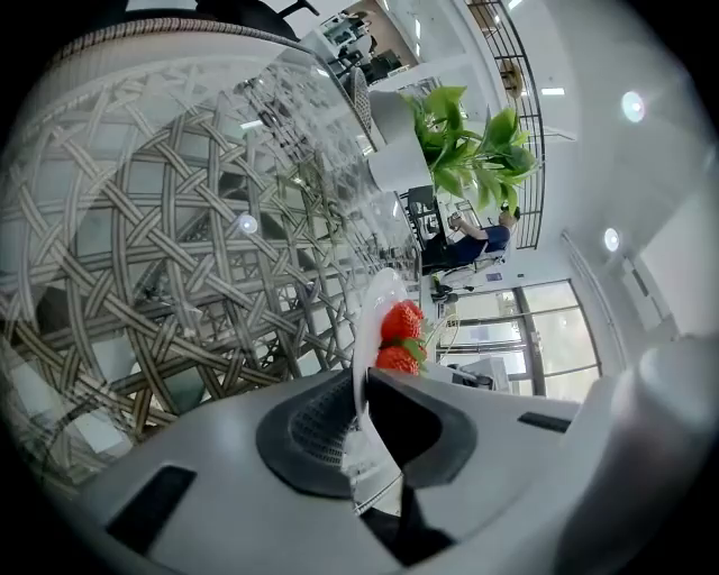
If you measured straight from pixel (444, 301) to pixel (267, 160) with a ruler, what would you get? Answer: around 4769 millimetres
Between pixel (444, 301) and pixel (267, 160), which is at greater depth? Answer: pixel (444, 301)
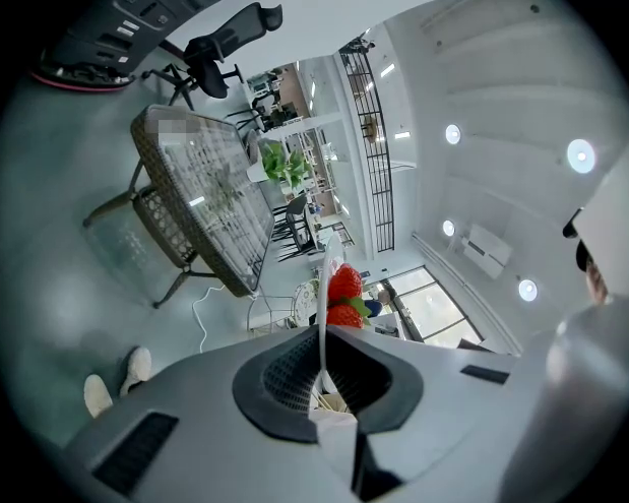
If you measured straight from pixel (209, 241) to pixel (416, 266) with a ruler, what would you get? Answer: around 6196 millimetres
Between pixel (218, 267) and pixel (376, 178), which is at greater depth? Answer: pixel (376, 178)
